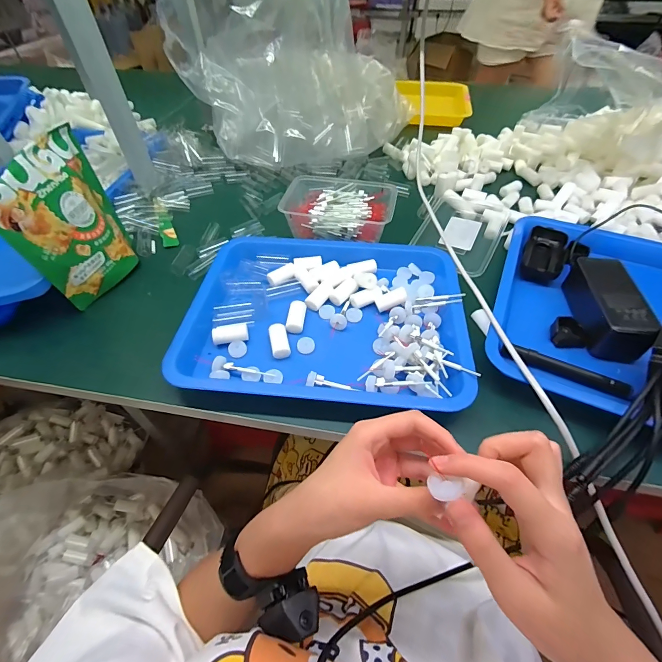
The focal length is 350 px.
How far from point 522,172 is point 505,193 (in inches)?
4.53

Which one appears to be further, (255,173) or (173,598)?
(255,173)

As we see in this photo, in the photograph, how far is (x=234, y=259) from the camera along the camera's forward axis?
492 mm

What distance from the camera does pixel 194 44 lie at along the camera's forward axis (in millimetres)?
755

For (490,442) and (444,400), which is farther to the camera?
(444,400)

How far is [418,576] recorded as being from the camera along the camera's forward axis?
37.4 centimetres

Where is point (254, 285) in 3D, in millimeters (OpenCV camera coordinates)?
(-103, -62, 469)

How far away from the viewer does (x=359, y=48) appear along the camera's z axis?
227.8 centimetres

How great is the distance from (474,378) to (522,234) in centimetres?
28.3

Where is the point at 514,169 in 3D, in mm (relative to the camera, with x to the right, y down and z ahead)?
(373, -329, 707)

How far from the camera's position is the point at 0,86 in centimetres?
72.8

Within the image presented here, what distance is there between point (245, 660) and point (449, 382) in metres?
0.281

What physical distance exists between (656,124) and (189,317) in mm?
840

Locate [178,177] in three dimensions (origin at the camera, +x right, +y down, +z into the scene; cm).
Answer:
(-29.3, -29.4, 66.7)

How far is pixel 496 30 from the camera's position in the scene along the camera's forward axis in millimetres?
1631

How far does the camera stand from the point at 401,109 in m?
0.780

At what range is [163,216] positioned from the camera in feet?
1.986

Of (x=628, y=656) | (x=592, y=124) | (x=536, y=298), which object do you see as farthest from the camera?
(x=592, y=124)

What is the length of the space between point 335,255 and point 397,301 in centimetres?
12.2

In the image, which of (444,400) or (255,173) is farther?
(255,173)

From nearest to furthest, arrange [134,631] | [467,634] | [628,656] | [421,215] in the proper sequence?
[628,656], [134,631], [467,634], [421,215]

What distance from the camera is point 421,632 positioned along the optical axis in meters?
0.334

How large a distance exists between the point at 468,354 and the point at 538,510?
0.205 meters
